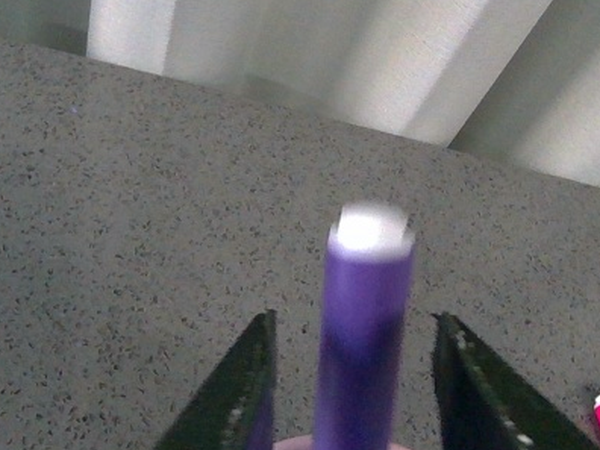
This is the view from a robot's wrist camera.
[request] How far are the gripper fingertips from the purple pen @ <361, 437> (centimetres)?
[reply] 1.6 cm
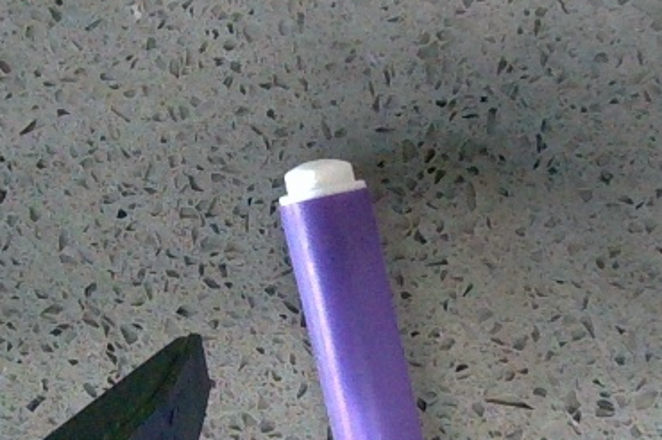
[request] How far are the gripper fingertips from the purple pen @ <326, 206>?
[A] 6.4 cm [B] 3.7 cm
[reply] B
